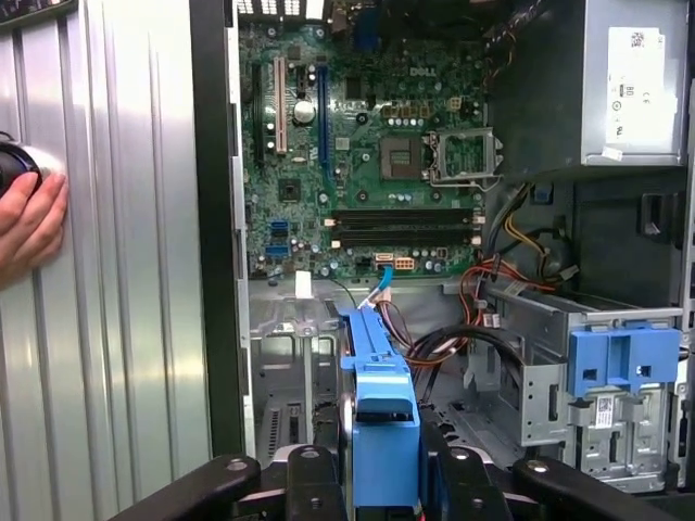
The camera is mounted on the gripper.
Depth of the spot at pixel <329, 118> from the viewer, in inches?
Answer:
16.5 in
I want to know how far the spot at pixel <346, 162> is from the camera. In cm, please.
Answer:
42.6 cm
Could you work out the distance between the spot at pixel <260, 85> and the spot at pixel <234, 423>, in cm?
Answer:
30.4 cm
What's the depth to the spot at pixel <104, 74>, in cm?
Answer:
40.9 cm
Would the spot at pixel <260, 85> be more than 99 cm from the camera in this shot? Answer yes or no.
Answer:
No
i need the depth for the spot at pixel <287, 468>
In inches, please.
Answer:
4.2 in
